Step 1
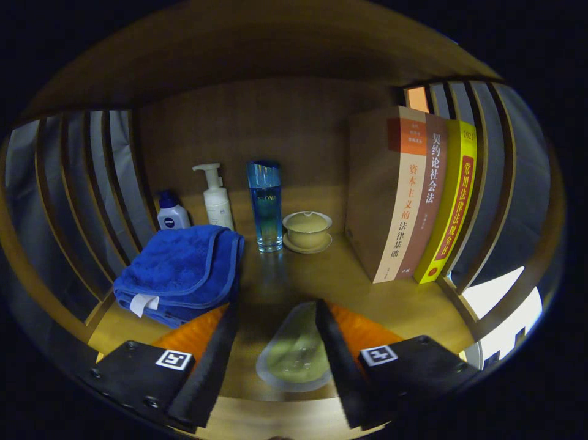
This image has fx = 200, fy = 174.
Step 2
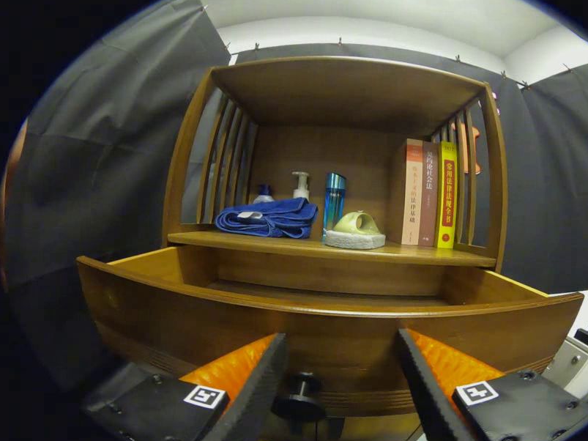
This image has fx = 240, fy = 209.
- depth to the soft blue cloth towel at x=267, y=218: 454 mm
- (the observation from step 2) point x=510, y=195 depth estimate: 828 mm
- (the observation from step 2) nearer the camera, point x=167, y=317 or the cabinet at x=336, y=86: point x=167, y=317
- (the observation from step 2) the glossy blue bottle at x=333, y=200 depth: 636 mm
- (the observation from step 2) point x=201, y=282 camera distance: 448 mm
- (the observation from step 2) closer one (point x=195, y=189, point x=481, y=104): point x=481, y=104
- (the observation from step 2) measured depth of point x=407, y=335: 118 mm
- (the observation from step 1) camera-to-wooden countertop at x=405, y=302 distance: 233 mm
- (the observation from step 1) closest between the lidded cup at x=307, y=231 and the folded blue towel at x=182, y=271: the folded blue towel
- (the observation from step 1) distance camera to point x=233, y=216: 400 mm
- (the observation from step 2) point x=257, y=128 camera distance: 719 mm
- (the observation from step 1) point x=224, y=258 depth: 242 mm
